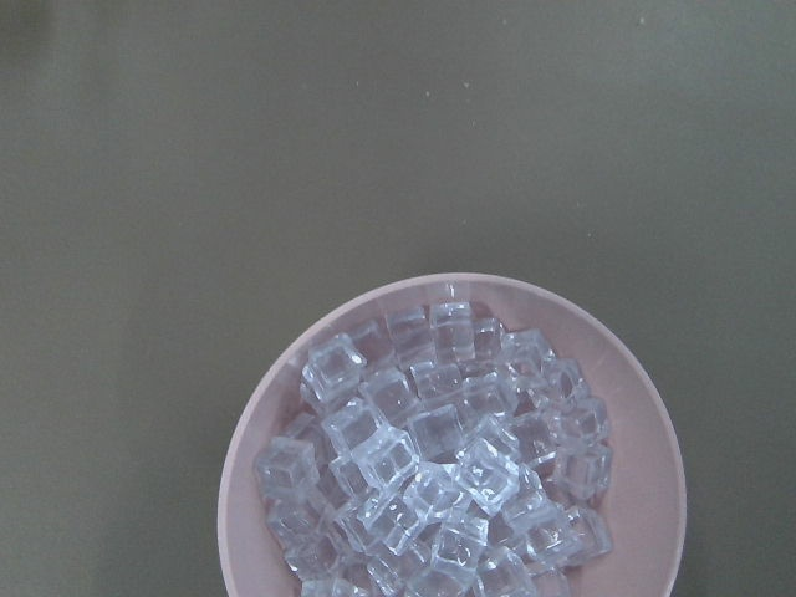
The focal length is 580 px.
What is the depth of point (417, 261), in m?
0.342
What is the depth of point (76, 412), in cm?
31.3
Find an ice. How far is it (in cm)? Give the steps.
Position in the image: (449, 317)
Endpoints: (449, 304), (454, 362)
Apparent span = sqrt((454 - 449)^2 + (362 - 304)^2) = 58 px
Actual span ≈ 2.9 cm
Distance from the camera = focal length * actual span / apparent span = 580 * 2.9 / 58 = 29.0 cm
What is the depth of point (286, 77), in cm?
34.0
